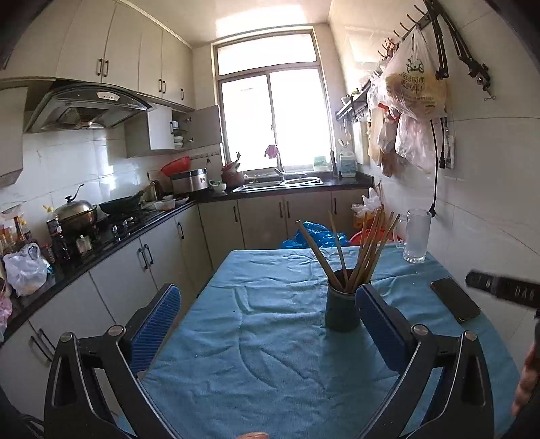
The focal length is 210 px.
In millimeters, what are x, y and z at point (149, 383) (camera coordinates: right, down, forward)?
(-209, 277, 237)

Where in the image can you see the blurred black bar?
(503, 289)

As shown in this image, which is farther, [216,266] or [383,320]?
[216,266]

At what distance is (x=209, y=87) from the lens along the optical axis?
1.834 meters

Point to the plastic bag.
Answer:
[417,84]

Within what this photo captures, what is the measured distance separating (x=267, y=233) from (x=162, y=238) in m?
0.823

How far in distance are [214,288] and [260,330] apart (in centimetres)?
20.7

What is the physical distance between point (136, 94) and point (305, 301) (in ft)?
5.359

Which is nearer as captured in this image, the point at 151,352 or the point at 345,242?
the point at 151,352

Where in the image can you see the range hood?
(91, 105)

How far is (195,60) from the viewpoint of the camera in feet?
5.639

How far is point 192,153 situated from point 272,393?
7.476 feet

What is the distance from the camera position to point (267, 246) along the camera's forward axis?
1721 millimetres

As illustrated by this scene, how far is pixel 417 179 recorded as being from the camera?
76.7 centimetres

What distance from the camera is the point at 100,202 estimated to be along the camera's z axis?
1148 mm

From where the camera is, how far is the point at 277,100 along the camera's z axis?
1904mm

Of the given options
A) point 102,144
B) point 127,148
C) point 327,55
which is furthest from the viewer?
point 327,55

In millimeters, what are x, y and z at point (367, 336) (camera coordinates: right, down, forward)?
(188, 211, 322)

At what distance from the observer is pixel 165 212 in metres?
1.304

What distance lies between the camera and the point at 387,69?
1.561 feet
